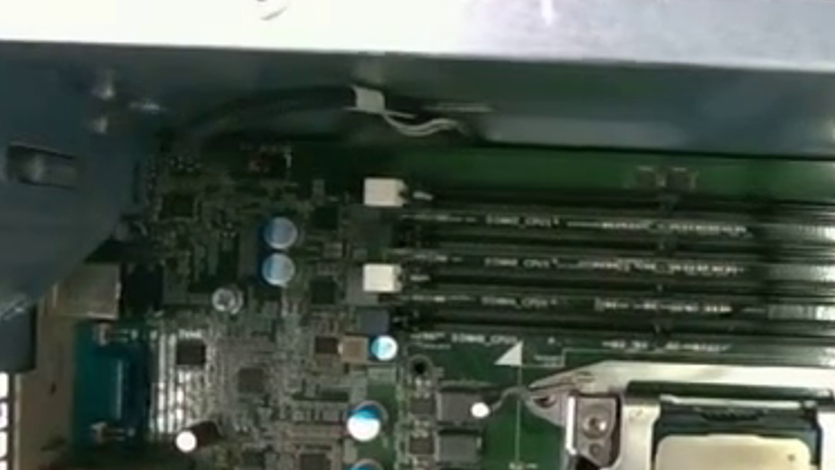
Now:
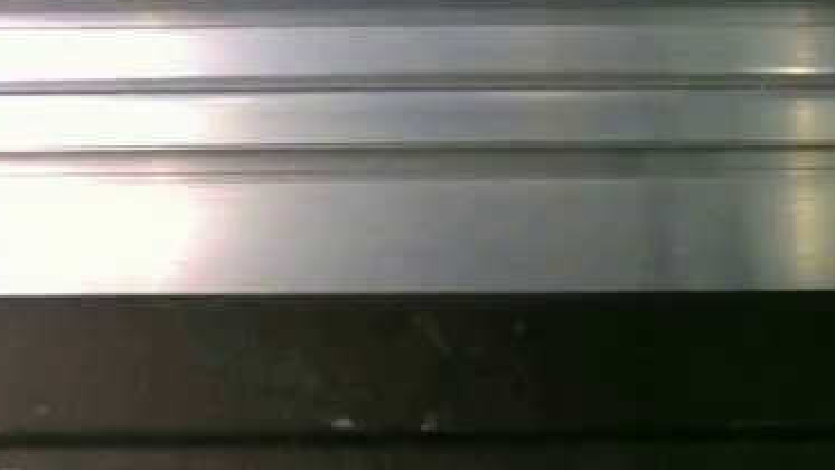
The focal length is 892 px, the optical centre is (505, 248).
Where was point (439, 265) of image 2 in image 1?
hidden
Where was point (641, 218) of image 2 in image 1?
hidden
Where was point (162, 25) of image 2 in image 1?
out of view
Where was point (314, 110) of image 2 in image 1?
out of view
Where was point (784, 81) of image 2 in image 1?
out of view
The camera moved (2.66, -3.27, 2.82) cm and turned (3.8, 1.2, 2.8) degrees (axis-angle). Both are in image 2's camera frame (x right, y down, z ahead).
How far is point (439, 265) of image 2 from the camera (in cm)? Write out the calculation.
In image 1: hidden, so can't triangulate
Depth ≈ 23.4 cm
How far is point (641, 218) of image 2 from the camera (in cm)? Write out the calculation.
In image 1: hidden, so can't triangulate
Depth ≈ 23.6 cm
